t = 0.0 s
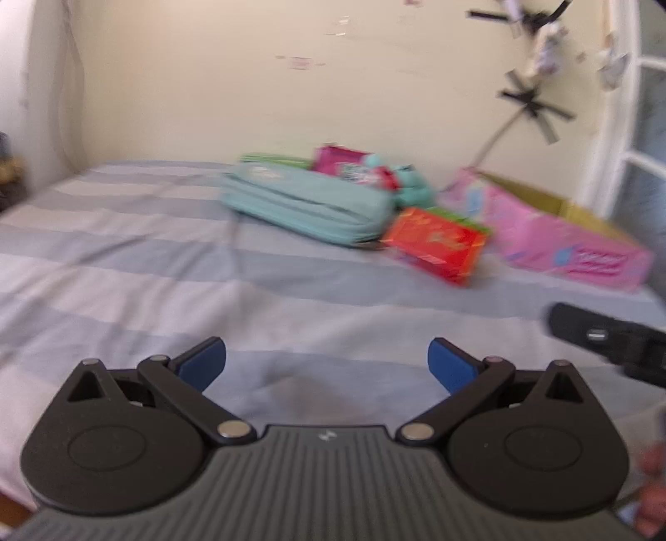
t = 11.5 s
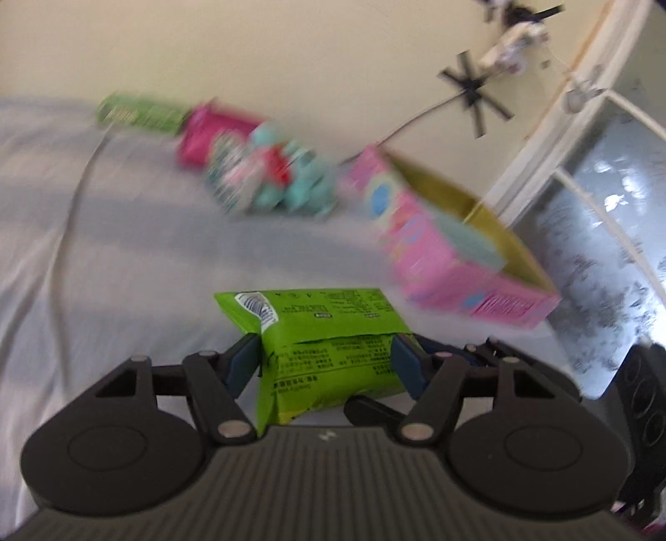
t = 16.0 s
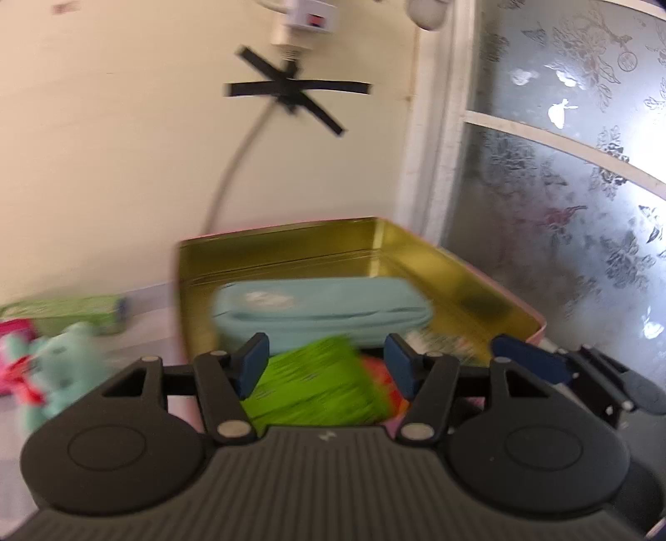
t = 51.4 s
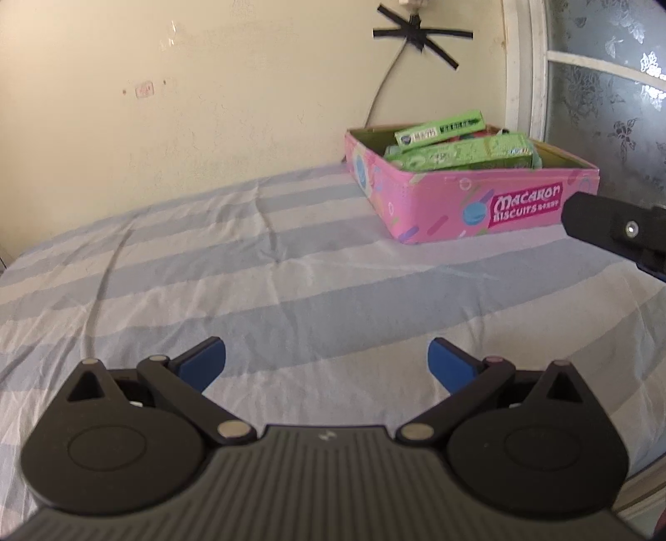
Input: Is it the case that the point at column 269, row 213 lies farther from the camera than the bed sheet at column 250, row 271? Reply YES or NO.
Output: YES
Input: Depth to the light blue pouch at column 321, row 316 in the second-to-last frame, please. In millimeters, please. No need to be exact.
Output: About 288 mm
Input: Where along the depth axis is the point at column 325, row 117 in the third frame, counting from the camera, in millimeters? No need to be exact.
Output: About 416 mm
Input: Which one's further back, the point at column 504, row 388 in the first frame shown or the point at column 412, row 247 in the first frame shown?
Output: The point at column 412, row 247 in the first frame shown
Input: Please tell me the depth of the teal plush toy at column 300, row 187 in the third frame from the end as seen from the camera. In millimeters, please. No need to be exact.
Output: About 312 mm
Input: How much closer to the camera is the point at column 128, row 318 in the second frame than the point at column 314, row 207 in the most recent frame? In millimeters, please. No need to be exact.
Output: 218 mm
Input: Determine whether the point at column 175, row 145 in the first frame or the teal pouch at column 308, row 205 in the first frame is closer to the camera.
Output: The teal pouch at column 308, row 205 in the first frame
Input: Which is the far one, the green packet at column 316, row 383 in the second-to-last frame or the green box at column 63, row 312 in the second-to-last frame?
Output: The green box
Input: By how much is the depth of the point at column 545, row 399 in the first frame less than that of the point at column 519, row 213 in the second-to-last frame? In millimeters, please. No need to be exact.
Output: 370 mm
